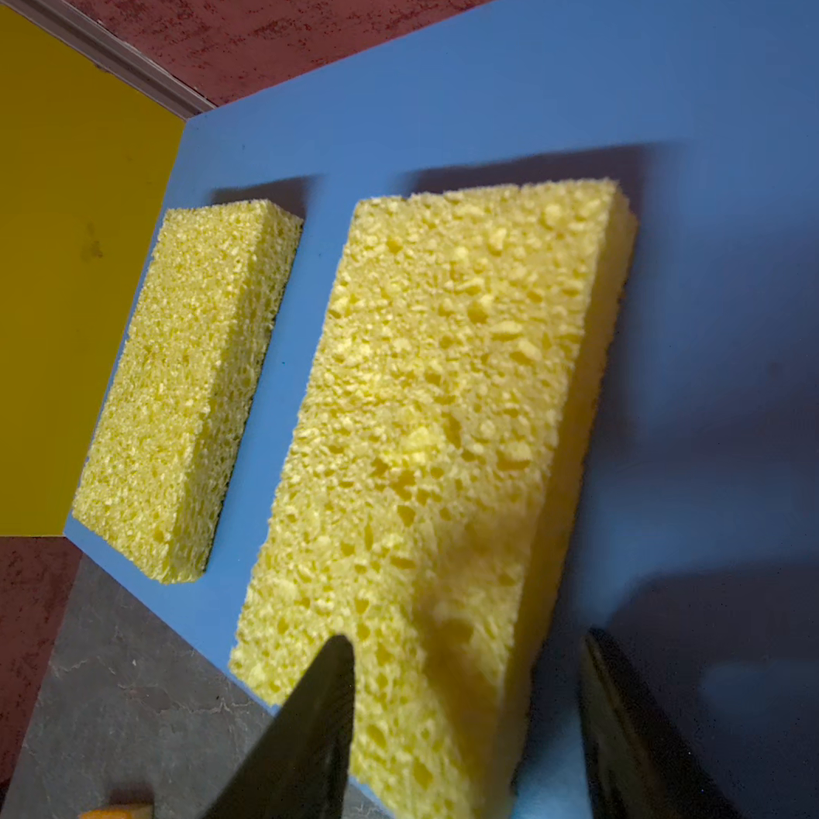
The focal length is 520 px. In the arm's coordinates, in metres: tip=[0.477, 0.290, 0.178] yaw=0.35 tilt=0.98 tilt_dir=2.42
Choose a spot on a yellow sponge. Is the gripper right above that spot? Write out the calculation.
Yellow sponge: at (424, 508)
Where the gripper would land: (462, 664)
Gap right in the picture ≈ -0.009 m
Gap up in the picture ≈ 0.027 m
Picture right, in the arm's axes = (cos(yaw), sin(yaw)) = (cos(0.35), sin(0.35)) = (0.939, 0.343)
Picture up, in the arm's axes = (-sin(yaw), cos(yaw)) = (-0.343, 0.939)
Move = gap right · picture right + gap up · picture up = -0.009 · (0.939, 0.343) + 0.027 · (-0.343, 0.939) = (-0.018, 0.022) m
New position = tip + move = (0.477, 0.290) + (-0.018, 0.022) = (0.459, 0.312) m
Distance to move = √((-0.018)² + 0.022²) = 0.028 m
Lined up (within 0.02 m)? 0.028 ≥ 0.02, so no
